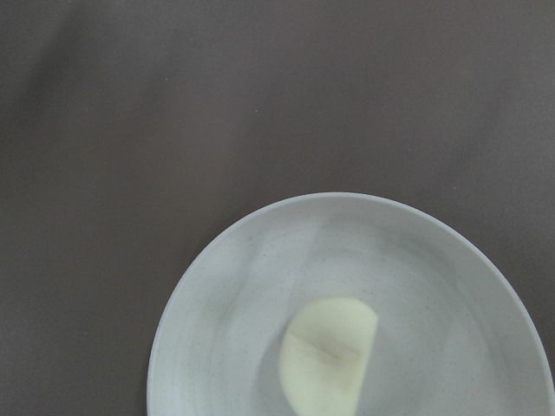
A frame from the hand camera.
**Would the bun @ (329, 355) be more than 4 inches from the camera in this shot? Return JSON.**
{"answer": true}

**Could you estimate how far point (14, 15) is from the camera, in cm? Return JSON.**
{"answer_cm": 35.5}

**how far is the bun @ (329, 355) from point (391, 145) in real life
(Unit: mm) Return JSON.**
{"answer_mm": 131}

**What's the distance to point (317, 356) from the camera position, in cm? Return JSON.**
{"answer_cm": 22.4}

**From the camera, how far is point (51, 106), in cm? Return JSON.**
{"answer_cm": 31.8}

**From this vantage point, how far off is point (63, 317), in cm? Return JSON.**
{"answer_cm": 26.8}

